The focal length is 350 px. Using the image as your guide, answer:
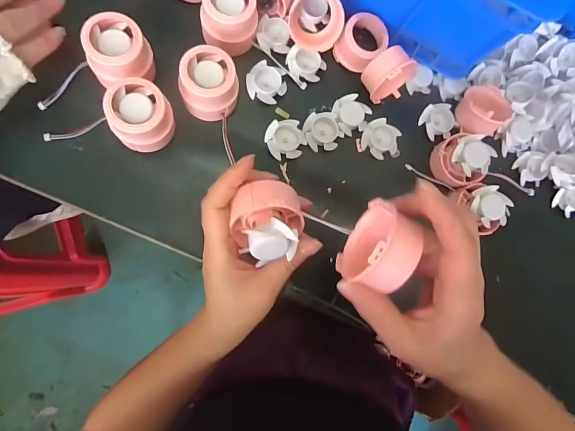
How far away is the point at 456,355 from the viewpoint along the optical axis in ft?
0.705

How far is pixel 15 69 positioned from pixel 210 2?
16.7cm

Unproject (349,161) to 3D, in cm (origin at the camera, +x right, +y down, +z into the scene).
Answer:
(6.6, -5.7, 37.1)

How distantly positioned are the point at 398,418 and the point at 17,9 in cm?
58.7

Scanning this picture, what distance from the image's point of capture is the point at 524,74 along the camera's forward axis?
0.391 meters

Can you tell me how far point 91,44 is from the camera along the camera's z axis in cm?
29.2

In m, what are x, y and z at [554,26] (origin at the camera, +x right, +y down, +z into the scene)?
(0.291, -0.205, 0.381)

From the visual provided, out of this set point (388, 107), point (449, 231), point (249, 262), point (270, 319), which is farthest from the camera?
point (270, 319)

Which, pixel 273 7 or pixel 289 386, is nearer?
pixel 273 7

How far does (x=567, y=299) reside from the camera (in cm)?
40.4

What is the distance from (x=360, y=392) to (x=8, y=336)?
3.224 ft

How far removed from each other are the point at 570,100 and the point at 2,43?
0.537m

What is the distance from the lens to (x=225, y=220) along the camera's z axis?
24.4 centimetres

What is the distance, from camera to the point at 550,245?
40.7cm

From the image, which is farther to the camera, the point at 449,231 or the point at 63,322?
the point at 63,322

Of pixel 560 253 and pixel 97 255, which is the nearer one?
pixel 560 253

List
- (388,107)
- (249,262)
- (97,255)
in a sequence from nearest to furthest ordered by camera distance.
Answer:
(249,262), (388,107), (97,255)

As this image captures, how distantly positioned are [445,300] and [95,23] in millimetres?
337

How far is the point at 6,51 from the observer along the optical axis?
0.866 ft

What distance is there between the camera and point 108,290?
0.983 metres

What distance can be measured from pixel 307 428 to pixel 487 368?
28.3cm

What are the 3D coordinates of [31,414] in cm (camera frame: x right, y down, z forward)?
(-67.1, 52.3, 92.1)

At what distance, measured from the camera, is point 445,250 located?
0.631 ft
